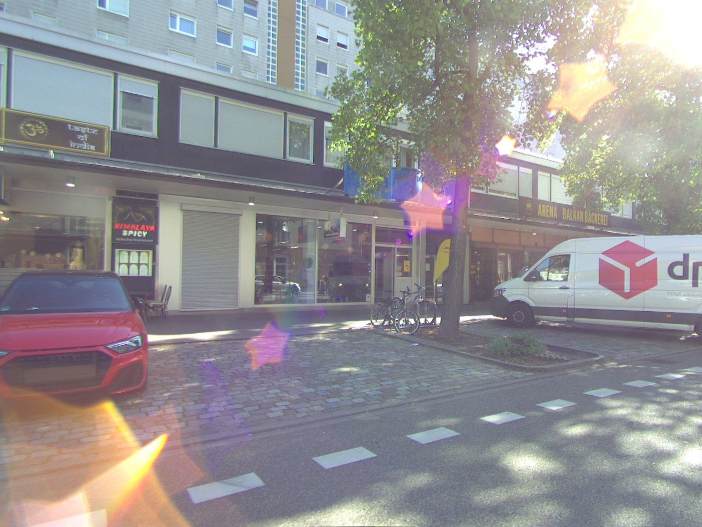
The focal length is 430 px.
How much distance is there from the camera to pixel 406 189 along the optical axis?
14.7 m

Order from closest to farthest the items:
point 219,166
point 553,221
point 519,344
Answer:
point 519,344 < point 219,166 < point 553,221

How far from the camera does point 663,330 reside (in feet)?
37.8

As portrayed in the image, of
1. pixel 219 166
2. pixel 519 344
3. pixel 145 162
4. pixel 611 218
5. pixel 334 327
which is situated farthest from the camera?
pixel 611 218

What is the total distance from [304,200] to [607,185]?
1226cm

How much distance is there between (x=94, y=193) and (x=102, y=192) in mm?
170

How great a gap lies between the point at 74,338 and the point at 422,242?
57.0ft

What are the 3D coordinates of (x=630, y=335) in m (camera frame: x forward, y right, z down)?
(10.49, 6.98, 1.72)

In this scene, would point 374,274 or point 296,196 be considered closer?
point 296,196

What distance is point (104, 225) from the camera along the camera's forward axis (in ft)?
39.4

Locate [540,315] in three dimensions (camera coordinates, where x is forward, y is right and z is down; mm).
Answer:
(11975, 5353, 1424)

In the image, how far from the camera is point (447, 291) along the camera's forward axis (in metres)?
9.88

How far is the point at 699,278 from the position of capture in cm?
979

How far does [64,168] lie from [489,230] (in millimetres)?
16146

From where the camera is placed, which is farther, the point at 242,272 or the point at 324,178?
the point at 324,178

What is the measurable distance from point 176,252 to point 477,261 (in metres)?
13.4

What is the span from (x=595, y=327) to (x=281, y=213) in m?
10.5

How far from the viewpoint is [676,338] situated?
33.3 feet

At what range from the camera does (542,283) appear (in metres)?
11.9

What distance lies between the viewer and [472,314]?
1391 centimetres

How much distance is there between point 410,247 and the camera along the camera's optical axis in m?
17.8

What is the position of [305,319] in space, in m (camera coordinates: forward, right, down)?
(11.50, -1.21, 1.44)

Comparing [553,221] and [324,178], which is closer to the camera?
[324,178]
